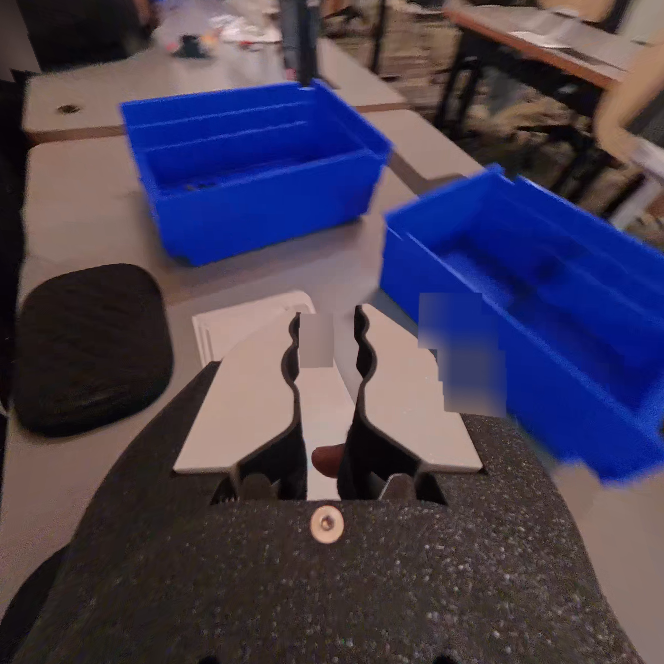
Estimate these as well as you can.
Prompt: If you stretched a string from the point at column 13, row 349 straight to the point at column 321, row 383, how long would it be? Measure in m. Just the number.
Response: 0.288

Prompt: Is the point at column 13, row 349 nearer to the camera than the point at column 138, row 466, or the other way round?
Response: point at column 138, row 466

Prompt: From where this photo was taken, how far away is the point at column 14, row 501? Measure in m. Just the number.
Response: 0.215

